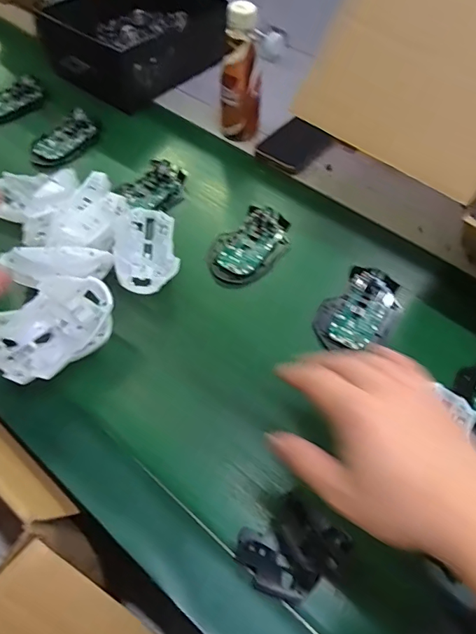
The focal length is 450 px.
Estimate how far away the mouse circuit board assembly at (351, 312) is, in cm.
48.3
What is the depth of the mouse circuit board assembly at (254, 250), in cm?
52.9
